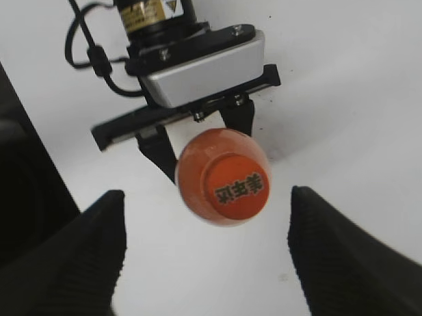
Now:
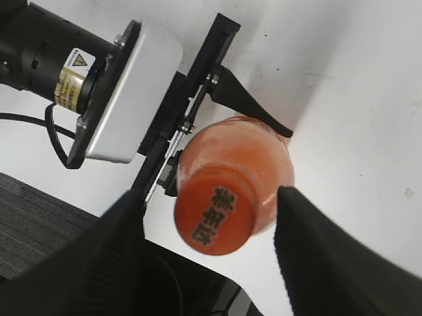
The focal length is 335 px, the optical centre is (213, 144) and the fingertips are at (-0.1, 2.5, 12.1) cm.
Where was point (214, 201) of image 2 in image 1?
[248, 180]
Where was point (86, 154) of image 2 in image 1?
[149, 77]
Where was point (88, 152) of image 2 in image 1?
[152, 77]
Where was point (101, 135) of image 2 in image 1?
[173, 75]
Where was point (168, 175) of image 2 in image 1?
[149, 136]
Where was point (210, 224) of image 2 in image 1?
[234, 192]
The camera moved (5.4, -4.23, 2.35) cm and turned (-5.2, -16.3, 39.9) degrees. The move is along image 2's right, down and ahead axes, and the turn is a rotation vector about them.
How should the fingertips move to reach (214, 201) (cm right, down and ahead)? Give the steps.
Match in image 1: (248, 180)
Lens distortion: small
With the camera's turn undone = (248, 180) rotated by (5.2, 16.3, -39.9) degrees = (348, 86)
Shift in x = 348 - 214 = 134 px
Pixels from centre = 348 - 213 = 135 px
Depth = (focal length * move right - pixels from centre * move ahead) / shift = (335 * 5.4 - 135 * 2.35) / 134 = (1809 - 317.25) / 134 = 1491.75 / 134 = 11.1 cm
Right of the camera = (x - centre x) * depth / focal length = (214 - 213) * 11.1 / 335 = 0.0 cm
Down from the camera = (y - centre y) * depth / focal length = (201 - 144) * 11.1 / 335 = 1.9 cm
From the fingertips = (right, down, depth) - fingertips = (0.0, 1.9, 11.1) - (-0.1, 2.5, 12.1) = (0.1, -0.6, -1.0) cm
Between the fingers? maybe
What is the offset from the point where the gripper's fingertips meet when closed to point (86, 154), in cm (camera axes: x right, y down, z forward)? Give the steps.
Match in image 1: (149, 77)
Lens distortion: small
With the camera's turn undone = (149, 77) rotated by (5.2, 16.3, -39.9) degrees = (200, 74)
Shift in x = 200 - 86 = 114 px
Pixels from centre = 200 - 213 = -13 px
Depth = (focal length * move right - pixels from centre * move ahead) / shift = (335 * 5.4 - (-13) * 2.35) / 114 = (1809 - (-30.55)) / 114 = 1839.55 / 114 = 16.1 cm
Right of the camera = (x - centre x) * depth / focal length = (86 - 213) * 16.1 / 335 = -6.1 cm
Down from the camera = (y - centre y) * depth / focal length = (154 - 144) * 16.1 / 335 = 0.5 cm
From the fingertips = (right, down, depth) - fingertips = (-6.1, 0.5, 16.1) - (-0.1, 2.5, 12.1) = (-6.0, -2.0, 4.0) cm
Between the fingers? no
